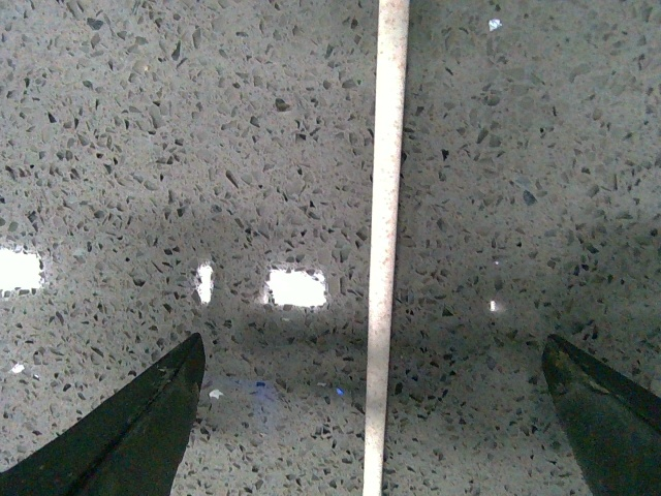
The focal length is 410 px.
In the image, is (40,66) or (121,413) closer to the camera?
(121,413)

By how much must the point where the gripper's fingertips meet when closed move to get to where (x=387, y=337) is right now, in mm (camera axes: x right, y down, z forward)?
(6, -1, 3)

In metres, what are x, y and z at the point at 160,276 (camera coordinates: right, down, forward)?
(-0.045, 0.006, 0.109)

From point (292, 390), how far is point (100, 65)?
0.096 meters

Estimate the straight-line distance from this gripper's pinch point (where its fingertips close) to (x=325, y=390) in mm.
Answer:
21

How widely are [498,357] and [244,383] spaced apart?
0.068 metres

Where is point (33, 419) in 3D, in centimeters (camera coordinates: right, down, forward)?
(-8.8, 4.9, 12.1)

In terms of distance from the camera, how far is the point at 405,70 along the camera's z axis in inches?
3.58

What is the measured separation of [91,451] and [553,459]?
0.111 metres

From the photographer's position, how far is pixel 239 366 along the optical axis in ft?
0.368

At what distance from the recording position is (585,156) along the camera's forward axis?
9.4cm

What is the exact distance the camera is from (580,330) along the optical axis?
0.103m

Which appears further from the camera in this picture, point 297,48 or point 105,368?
point 105,368

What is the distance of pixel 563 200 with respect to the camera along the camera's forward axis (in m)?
0.097

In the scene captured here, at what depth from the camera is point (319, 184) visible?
0.100 m

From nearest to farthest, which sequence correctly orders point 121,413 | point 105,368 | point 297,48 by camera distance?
point 121,413 → point 297,48 → point 105,368

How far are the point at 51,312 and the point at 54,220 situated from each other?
0.026 m

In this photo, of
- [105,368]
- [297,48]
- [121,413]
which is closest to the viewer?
[121,413]

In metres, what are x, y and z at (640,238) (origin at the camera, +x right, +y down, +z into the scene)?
(0.074, -0.003, 0.097)

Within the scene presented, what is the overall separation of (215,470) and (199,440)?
11mm

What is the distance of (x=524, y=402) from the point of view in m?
0.108

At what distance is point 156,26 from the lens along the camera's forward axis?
0.316 ft

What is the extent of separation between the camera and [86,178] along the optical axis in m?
0.105

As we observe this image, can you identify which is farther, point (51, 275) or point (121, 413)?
point (51, 275)

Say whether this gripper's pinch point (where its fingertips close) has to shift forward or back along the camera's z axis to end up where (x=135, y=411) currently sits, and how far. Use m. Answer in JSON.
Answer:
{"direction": "back", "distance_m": 0.029}

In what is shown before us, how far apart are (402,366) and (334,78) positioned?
0.243ft

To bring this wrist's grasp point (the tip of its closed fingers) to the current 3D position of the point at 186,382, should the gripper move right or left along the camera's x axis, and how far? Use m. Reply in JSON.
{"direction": "left", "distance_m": 0.039}
